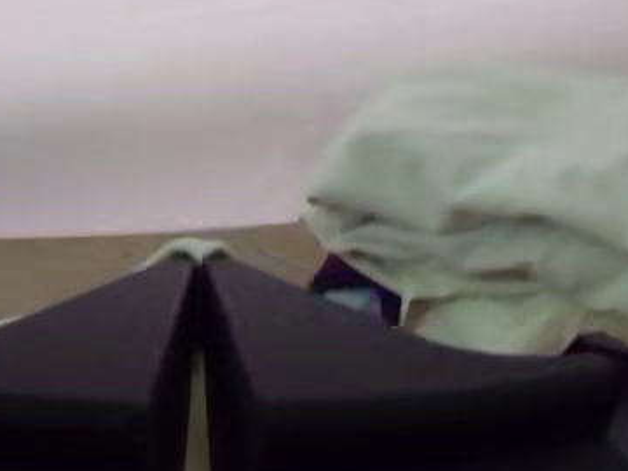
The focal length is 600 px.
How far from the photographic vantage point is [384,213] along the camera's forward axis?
1.262 ft

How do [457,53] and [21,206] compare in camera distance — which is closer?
[457,53]

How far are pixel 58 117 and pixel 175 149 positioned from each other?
13.5 centimetres

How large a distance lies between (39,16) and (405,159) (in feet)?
1.345

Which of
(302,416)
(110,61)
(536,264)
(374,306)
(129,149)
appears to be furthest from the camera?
(129,149)

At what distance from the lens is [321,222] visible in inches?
17.07

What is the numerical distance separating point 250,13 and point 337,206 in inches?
9.77

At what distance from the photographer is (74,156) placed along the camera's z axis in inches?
24.80

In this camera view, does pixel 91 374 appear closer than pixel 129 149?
Yes

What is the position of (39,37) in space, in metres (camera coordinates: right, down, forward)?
(-0.281, -0.199, 0.545)

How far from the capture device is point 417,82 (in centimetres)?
44.3

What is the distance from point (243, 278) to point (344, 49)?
0.514 meters

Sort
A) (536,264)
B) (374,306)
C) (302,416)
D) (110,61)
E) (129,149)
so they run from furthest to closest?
1. (129,149)
2. (110,61)
3. (374,306)
4. (536,264)
5. (302,416)

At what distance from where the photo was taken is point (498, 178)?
12.92 inches

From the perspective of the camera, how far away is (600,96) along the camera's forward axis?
361mm

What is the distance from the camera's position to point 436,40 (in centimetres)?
56.1

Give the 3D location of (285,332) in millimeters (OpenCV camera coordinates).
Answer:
(-3, 11, 65)

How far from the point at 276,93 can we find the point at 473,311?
1.049 ft

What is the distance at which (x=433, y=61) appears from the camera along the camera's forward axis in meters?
0.573

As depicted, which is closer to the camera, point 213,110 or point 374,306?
point 374,306

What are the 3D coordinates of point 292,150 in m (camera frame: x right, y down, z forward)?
(-0.023, -0.089, 0.630)

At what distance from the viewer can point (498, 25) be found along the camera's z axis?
21.78 inches

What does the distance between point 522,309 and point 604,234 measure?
0.270 ft
